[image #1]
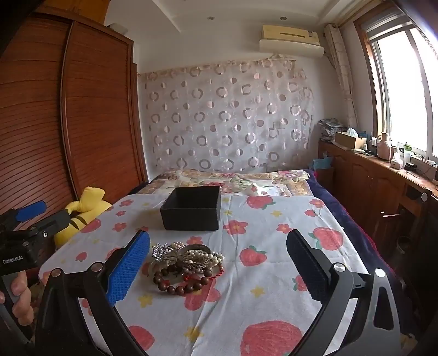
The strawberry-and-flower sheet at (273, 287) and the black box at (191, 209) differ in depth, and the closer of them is the strawberry-and-flower sheet.
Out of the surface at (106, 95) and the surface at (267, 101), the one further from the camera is the surface at (267, 101).
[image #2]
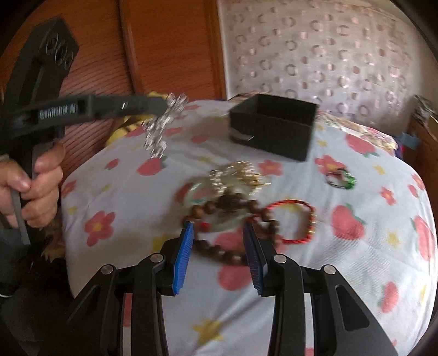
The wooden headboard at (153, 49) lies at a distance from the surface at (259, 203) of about 3 feet.
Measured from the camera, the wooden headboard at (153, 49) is 2 feet away.
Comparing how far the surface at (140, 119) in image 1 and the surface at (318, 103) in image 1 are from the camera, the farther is the surface at (140, 119) in image 1.
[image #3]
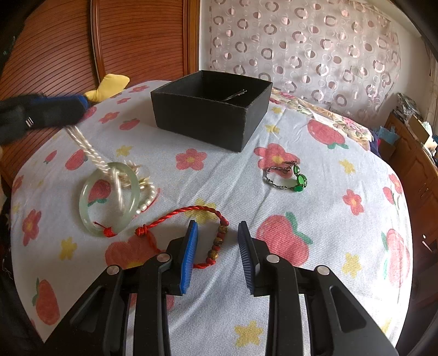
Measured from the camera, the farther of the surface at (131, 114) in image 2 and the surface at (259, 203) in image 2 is the surface at (259, 203) in image 2.
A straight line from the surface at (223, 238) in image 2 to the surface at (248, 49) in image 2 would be 8 feet long.
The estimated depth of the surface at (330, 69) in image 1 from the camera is 5 feet.
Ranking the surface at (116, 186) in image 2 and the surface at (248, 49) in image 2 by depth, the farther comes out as the surface at (248, 49) in image 2.
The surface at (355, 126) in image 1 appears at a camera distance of 5 feet.
